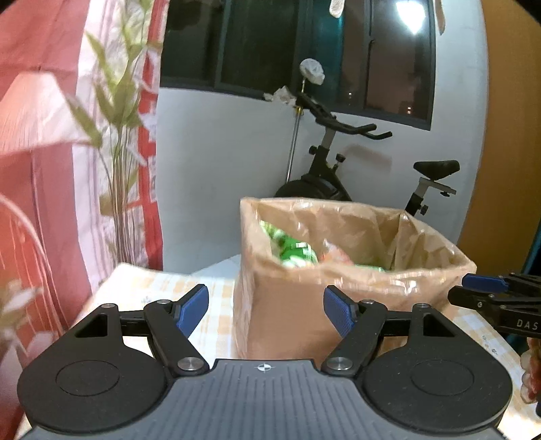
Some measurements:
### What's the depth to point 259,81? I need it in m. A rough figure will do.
Point 259,81 sits about 1.46 meters away.

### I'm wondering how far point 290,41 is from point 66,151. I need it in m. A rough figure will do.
My estimate is 1.83 meters.

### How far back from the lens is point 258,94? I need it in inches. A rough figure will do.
The camera is 57 inches from point 258,94.

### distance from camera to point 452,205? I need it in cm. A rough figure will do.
The depth is 111 centimeters.

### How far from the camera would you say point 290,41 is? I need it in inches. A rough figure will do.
About 60 inches.

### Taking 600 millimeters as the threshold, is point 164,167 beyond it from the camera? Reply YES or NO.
YES

